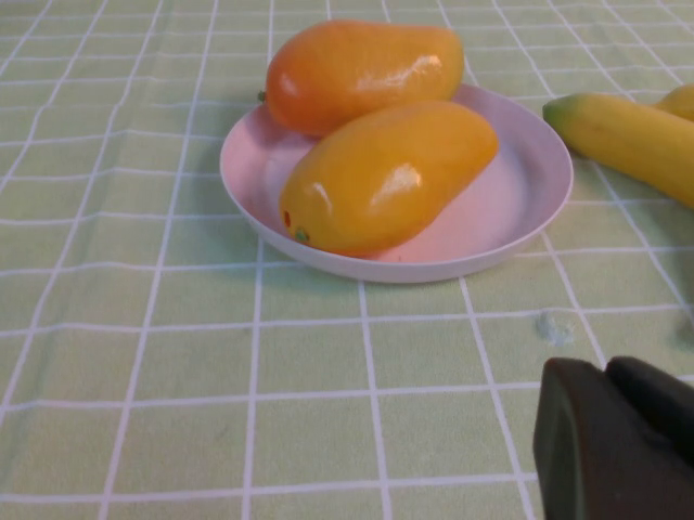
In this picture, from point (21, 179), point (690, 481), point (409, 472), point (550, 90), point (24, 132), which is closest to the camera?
point (690, 481)

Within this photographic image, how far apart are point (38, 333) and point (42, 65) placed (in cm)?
28.4

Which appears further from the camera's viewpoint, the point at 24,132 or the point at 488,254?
the point at 24,132

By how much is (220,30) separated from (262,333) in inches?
13.44

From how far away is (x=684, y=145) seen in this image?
34.0cm

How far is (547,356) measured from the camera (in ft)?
0.908

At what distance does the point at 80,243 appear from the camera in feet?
1.100

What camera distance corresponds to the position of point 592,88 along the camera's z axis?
1.506 feet

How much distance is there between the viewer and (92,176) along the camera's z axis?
0.381 metres

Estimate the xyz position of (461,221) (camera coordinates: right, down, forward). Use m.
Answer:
(0.062, -0.025, 0.344)

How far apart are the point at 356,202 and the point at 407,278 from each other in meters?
0.044

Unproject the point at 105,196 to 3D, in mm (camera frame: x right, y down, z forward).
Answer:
(-131, -40, 364)

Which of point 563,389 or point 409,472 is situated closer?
point 563,389

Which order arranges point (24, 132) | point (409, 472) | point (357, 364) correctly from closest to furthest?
point (409, 472)
point (357, 364)
point (24, 132)

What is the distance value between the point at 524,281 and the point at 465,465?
4.19 inches

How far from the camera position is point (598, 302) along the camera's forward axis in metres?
0.300

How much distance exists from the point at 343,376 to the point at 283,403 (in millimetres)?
27

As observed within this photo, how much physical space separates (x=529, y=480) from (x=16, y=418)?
195mm

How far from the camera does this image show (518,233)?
0.331 metres

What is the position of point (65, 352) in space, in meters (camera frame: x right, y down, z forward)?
(-0.118, 0.036, 0.281)

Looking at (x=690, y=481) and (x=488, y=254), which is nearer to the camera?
(x=690, y=481)

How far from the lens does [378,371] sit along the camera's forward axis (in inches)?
10.71

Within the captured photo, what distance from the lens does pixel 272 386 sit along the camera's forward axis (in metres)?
0.267
